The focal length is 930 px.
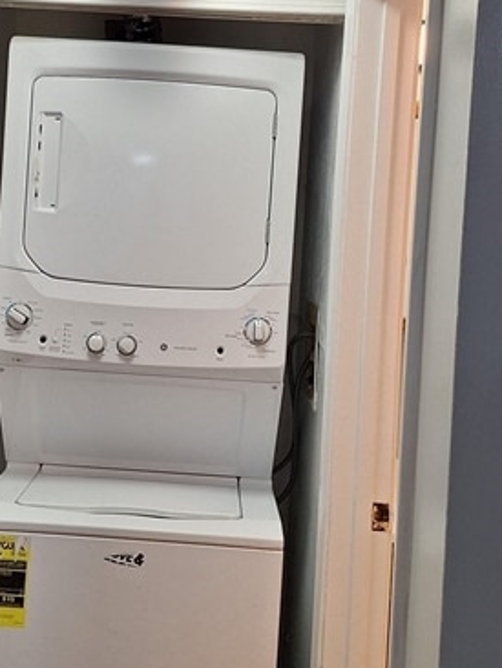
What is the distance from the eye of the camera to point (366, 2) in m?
1.79

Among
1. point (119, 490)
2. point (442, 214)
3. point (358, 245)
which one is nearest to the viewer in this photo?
point (442, 214)

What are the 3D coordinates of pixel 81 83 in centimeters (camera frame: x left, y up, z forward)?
(38, 57, 204)

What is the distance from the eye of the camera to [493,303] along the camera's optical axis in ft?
3.12

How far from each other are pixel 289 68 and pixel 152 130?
34 cm

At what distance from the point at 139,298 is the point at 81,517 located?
1.60 ft

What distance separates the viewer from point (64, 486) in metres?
2.17

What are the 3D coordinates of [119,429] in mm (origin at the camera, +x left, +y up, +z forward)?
(316, -226, 2242)

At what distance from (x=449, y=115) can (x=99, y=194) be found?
46.9 inches

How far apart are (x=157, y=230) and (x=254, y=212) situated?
0.73ft

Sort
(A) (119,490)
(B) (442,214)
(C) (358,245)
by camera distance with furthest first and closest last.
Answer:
(A) (119,490) → (C) (358,245) → (B) (442,214)

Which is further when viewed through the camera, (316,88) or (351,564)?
(316,88)

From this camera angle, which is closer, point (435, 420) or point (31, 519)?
point (435, 420)

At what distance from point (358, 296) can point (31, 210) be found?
766 mm

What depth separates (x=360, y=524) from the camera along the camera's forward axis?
1.89 metres

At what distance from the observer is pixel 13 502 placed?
2031 millimetres

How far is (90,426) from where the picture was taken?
2237 mm

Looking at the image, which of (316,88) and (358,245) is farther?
(316,88)

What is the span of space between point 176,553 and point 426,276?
108cm

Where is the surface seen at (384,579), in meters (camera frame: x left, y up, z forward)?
(-0.26, -0.48, 1.91)

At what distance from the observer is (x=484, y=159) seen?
3.05 ft

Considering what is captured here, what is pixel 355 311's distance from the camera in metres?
1.87

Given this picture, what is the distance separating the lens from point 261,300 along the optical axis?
2.12 m
